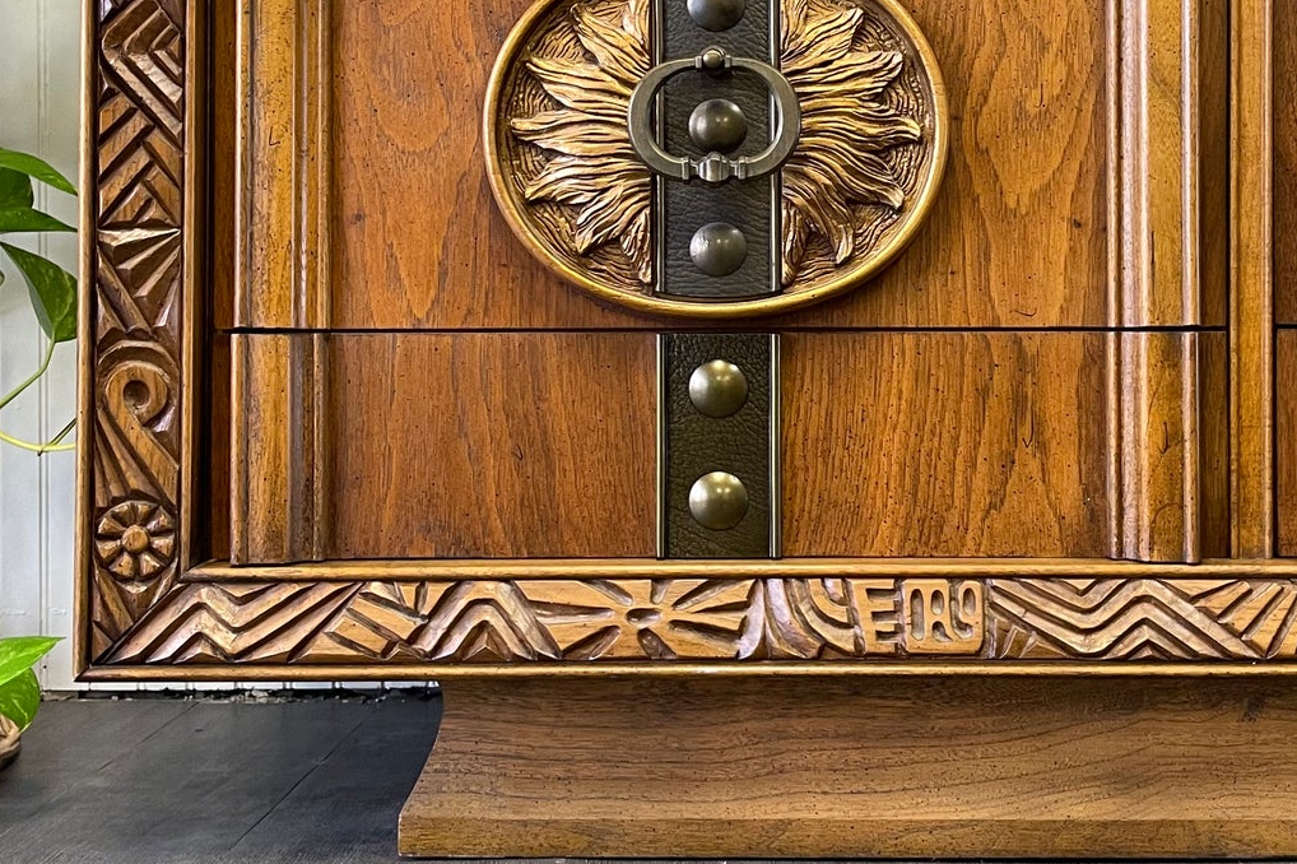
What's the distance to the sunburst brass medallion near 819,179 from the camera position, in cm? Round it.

115 centimeters

